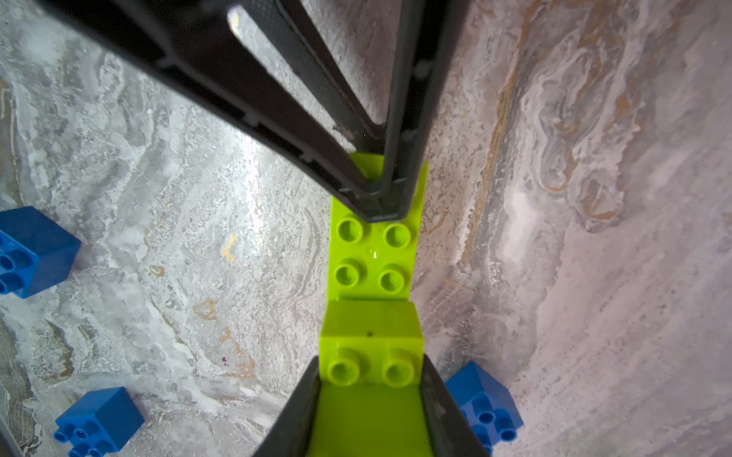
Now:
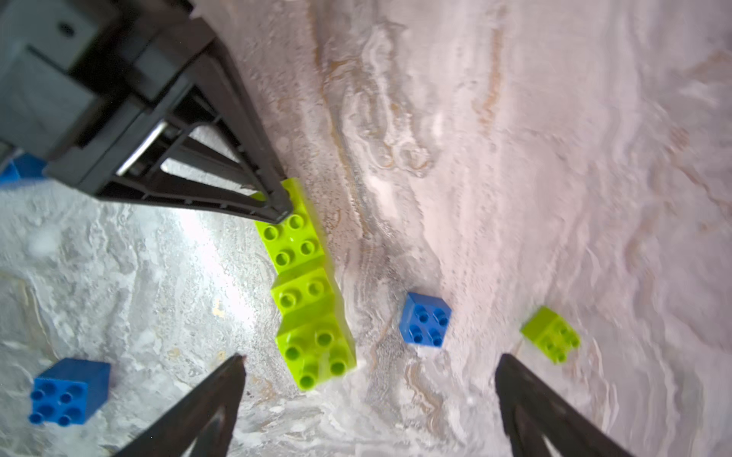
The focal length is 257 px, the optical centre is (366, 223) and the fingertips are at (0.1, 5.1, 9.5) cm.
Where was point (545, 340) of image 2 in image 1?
out of view
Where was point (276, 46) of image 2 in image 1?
out of view
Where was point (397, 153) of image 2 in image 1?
[578, 177]
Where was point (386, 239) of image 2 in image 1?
[485, 284]
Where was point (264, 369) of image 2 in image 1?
[253, 346]
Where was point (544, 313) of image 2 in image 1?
out of view
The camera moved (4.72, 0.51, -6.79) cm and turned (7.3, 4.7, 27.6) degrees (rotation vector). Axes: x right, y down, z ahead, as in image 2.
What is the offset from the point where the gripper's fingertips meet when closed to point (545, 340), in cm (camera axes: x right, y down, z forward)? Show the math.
In image 1: out of view, so can't triangulate
Depth: about 21.5 cm
Right of the camera: about 15.0 cm
Down from the camera: about 9.1 cm
From the fingertips = (right, down, depth) - fingertips = (15.0, 9.1, 21.5) - (0.1, 5.1, 9.5) = (14.9, 4.0, 12.0) cm
Between the fingers? no
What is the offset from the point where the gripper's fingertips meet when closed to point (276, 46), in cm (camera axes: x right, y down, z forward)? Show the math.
In image 1: out of view, so can't triangulate
Depth: about 17.4 cm
Right of the camera: about -6.1 cm
Down from the camera: about -11.2 cm
From the fingertips = (right, down, depth) - fingertips = (-6.1, -11.2, 17.4) - (0.1, 5.1, 9.5) = (-6.2, -16.3, 7.9) cm
Between the fingers? no
